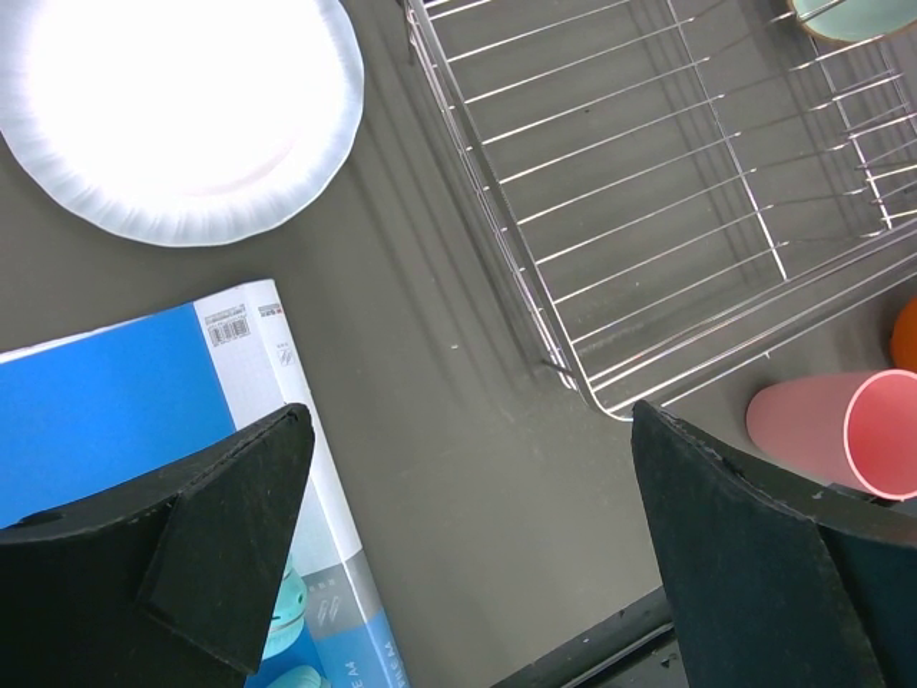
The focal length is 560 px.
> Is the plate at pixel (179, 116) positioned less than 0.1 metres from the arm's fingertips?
No
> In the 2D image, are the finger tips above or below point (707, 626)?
Above
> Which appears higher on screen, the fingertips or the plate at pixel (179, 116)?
The plate at pixel (179, 116)
